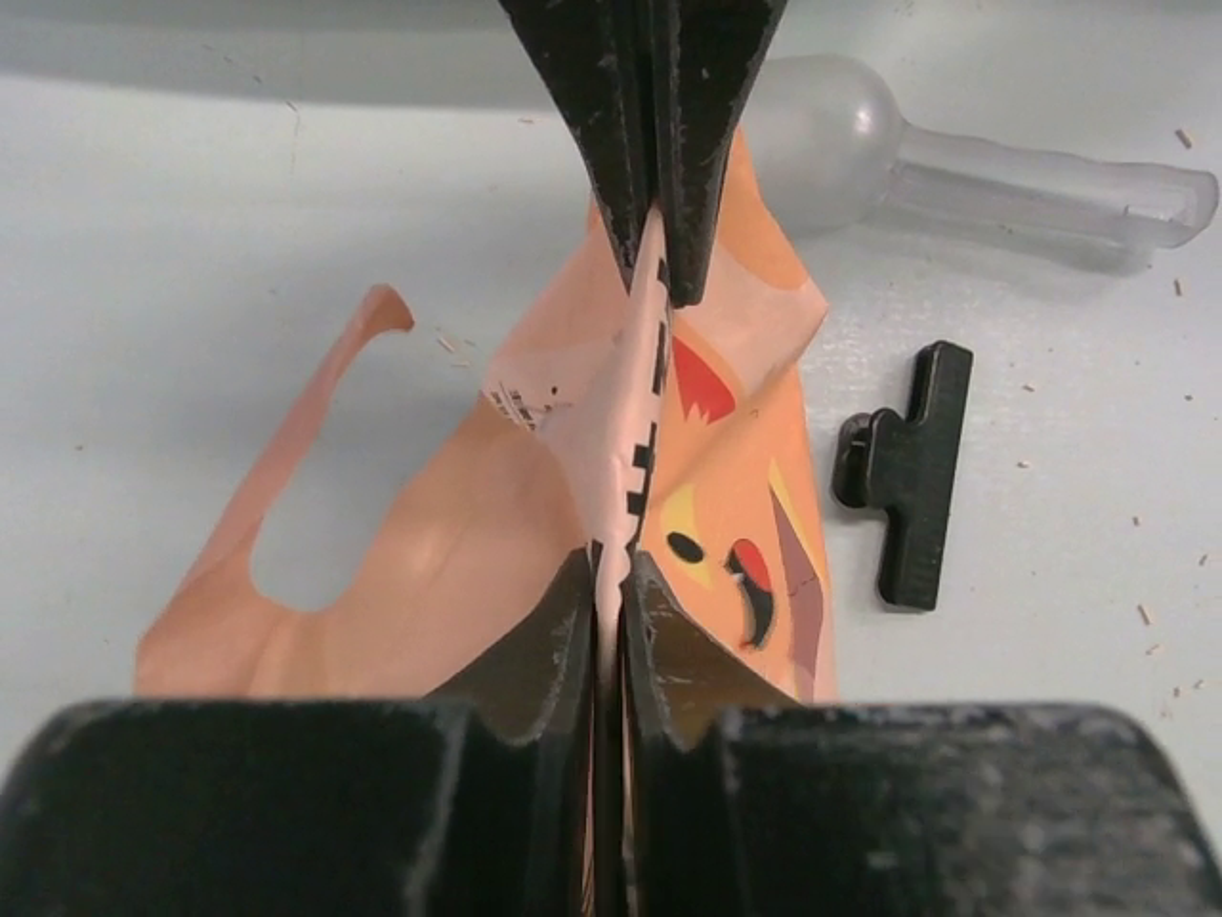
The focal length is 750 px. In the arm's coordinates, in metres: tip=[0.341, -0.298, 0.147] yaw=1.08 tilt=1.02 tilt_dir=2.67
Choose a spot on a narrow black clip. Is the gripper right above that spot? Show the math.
Narrow black clip: at (898, 463)
Spot straight below the gripper: (628, 560)
Gap right in the picture ~ 0.100 m
Gap up in the picture ~ 0.034 m
Picture right, in the arm's axes = (cos(yaw), sin(yaw)) = (cos(1.08), sin(1.08)) = (0.471, 0.882)
Picture up, in the arm's axes = (-sin(yaw), cos(yaw)) = (-0.882, 0.471)
Move = gap right * picture right + gap up * picture up = 0.100 * (0.471, 0.882) + 0.034 * (-0.882, 0.471) = (0.017, 0.104) m
Target = tip + move = (0.341, -0.298) + (0.017, 0.104) = (0.358, -0.194) m
Distance to move = sqrt(0.017**2 + 0.104**2) = 0.105 m
Lined up (within 0.02 m)? 0.105 >= 0.02, so no
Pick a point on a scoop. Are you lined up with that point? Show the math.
Scoop: at (837, 153)
Spot straight below the gripper: (628, 560)
Gap right in the picture ~ 0.080 m
Gap up in the picture ~ 0.148 m
Picture right, in the arm's axes = (cos(yaw), sin(yaw)) = (cos(1.08), sin(1.08)) = (0.471, 0.882)
Picture up, in the arm's axes = (-sin(yaw), cos(yaw)) = (-0.882, 0.471)
Move = gap right * picture right + gap up * picture up = 0.080 * (0.471, 0.882) + 0.148 * (-0.882, 0.471) = (-0.093, 0.140) m
Target = tip + move = (0.341, -0.298) + (-0.093, 0.140) = (0.248, -0.158) m
Distance to move = sqrt((-0.093)**2 + 0.140**2) = 0.168 m
Lined up (within 0.02 m)? 0.168 >= 0.02, so no
